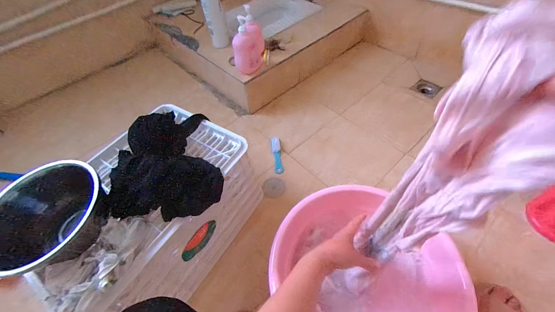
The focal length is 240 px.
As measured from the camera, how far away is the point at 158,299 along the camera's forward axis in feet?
0.971

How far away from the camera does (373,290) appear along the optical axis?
0.563 meters

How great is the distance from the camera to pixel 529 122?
0.478 feet

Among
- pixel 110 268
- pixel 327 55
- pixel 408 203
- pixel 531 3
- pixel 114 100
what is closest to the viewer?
pixel 531 3

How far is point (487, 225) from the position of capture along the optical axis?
71.4cm

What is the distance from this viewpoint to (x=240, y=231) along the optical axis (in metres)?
0.739

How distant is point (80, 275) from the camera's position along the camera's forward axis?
0.402 m

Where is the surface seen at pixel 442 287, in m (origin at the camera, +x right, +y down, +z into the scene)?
(0.341, 0.270, 0.495)

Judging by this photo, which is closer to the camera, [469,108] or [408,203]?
[469,108]

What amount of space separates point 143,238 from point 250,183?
31.3 cm

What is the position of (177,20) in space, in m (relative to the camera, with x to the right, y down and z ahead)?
(-0.558, -0.760, 1.343)

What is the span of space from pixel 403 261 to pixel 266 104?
800 millimetres

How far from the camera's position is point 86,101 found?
940 millimetres

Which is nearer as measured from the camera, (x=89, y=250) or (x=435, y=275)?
(x=89, y=250)

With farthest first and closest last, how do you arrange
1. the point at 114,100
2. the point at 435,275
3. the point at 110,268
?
the point at 114,100 → the point at 435,275 → the point at 110,268

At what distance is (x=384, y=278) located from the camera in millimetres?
570

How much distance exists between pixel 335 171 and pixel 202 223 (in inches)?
19.28

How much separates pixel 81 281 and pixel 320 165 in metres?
0.698

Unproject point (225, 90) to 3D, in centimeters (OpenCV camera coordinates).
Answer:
(-24.1, -30.6, 111.7)

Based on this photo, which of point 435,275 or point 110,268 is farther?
point 435,275

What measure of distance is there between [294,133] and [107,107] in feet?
2.625

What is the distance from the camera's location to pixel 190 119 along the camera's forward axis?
2.097 ft

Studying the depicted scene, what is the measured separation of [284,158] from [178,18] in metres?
1.083
